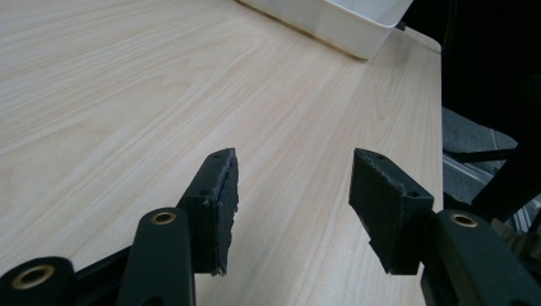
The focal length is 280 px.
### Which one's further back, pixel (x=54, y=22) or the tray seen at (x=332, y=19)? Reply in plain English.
Comparing the tray seen at (x=332, y=19) and pixel (x=54, y=22), the more distant object is the tray seen at (x=332, y=19).

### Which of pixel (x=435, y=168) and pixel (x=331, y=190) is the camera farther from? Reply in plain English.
Of pixel (x=435, y=168) and pixel (x=331, y=190), the one sitting further away is pixel (x=435, y=168).

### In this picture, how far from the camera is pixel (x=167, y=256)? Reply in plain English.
From the viewpoint of this photo, pixel (x=167, y=256) is 2.2 inches away.

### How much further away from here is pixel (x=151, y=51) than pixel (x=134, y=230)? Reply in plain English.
Relative to the camera, pixel (x=151, y=51) is deeper than pixel (x=134, y=230) by 4.2 inches.

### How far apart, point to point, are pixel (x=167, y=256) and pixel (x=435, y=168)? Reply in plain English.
The distance from pixel (x=167, y=256) to pixel (x=435, y=168) is 10.4 inches.

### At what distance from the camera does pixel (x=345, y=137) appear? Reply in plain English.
Looking through the camera, pixel (x=345, y=137) is about 9.8 inches away.

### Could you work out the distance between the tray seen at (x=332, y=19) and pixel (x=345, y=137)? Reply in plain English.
The real-world distance between the tray seen at (x=332, y=19) and pixel (x=345, y=137) is approximately 6.9 inches.

